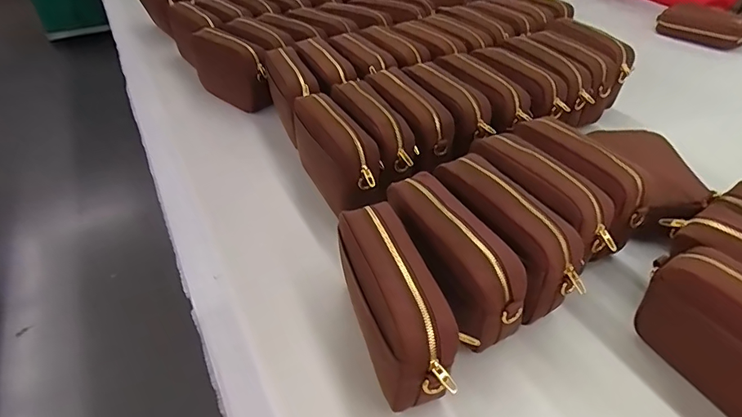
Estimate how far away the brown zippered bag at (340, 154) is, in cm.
67.1
